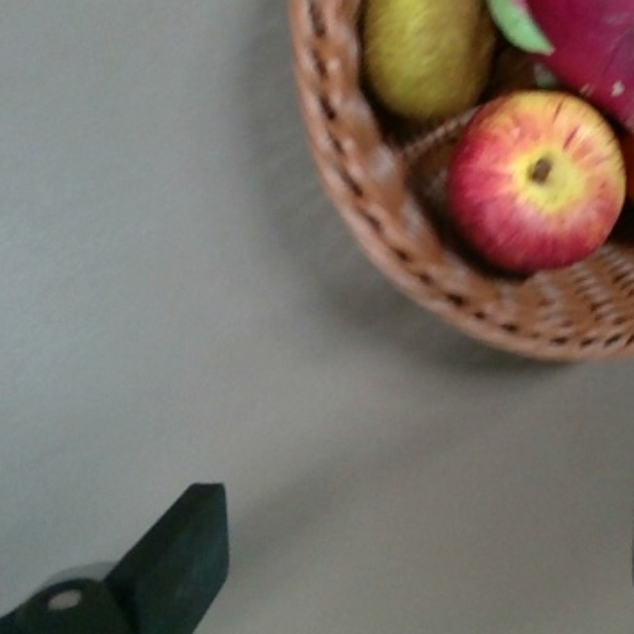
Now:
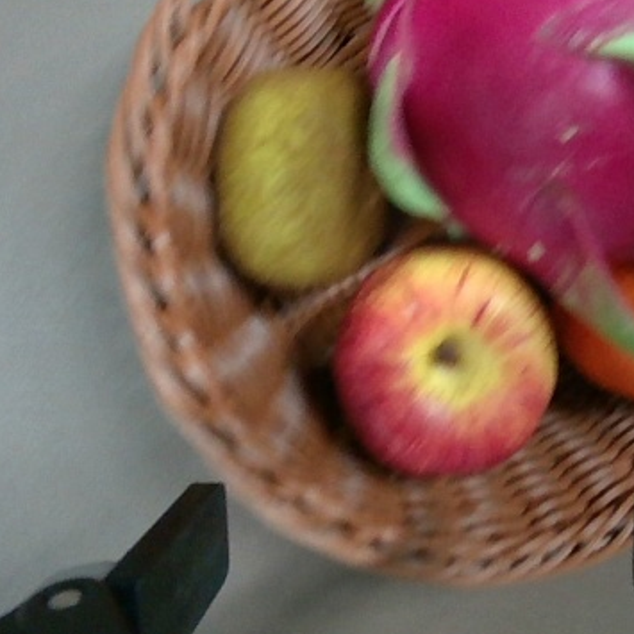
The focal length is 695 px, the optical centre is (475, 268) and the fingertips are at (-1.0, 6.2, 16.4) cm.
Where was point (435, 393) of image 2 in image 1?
[532, 199]
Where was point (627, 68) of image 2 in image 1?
out of view
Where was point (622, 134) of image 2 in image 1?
out of view
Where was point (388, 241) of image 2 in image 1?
[490, 91]
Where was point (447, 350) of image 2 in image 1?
[542, 167]
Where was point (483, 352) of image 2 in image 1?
[570, 169]
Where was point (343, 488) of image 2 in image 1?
[454, 273]
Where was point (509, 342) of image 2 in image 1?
[592, 161]
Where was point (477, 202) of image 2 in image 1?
[576, 43]
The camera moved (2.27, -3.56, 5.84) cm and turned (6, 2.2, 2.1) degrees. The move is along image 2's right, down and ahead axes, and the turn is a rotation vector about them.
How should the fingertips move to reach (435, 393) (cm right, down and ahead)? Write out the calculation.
Same point in image 1: (532, 199)
Lens distortion: small
Corrected for the turn = (532, 199) rotated by (-6, -2.2, -2.1) degrees = (504, 271)
Shift in y = 271 − 393 = -122 px
Pixels from centre = 271 − 268 = 3 px
Depth = (focal length × move down − pixels from centre × move ahead) / shift = (695 × (-3.56) − 3 × 5.84) / (-122) = (-2474.2 − 17.52) / (-122) = -2491.72 / (-122) = 20.4 cm
Right of the camera = (x − centre x) × depth / focal length = (435 − 475) × 20.4 / 695 = -1.2 cm
Down from the camera = (y − centre y) × depth / focal length = (393 − 268) × 20.4 / 695 = 3.7 cm
From the fingertips = (right, down, depth) − fingertips = (-1.2, 3.7, 20.4) − (-1.0, 6.2, 16.4) = (-0.2, -2.5, 4.0) cm
Between the fingers? no
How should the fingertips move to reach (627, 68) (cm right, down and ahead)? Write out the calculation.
Same point in image 1: out of view, so can't triangulate
Depth by eye ≈ 17.6 cm
Right of the camera = (x − centre x) × depth / focal length = (627 − 475) × 17.6 / 695 = 3.8 cm
Down from the camera = (y − centre y) × depth / focal length = (68 − 268) × 17.6 / 695 = -5.1 cm
From the fingertips = (right, down, depth) − fingertips = (3.8, -5.1, 17.6) − (-1.0, 6.2, 16.4) = (4.8, -11.3, 1.2) cm
Between the fingers? no
